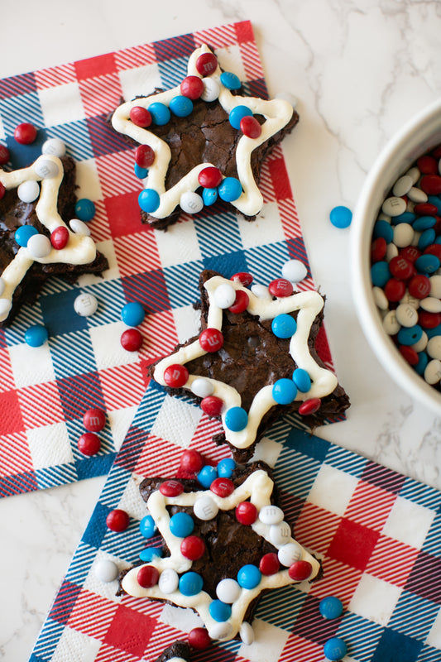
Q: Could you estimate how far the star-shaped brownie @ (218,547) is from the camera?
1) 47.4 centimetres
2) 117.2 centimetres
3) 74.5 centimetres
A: 1)
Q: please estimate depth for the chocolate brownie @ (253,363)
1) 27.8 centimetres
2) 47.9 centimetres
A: 2)
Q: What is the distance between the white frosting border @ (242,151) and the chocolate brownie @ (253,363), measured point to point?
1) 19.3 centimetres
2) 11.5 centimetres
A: 2)
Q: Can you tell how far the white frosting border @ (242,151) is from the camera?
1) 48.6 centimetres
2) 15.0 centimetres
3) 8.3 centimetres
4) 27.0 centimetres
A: 1)
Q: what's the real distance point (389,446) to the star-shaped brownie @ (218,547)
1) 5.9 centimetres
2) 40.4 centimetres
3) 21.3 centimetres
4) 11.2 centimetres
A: 4)
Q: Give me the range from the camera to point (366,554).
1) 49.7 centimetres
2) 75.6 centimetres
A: 1)
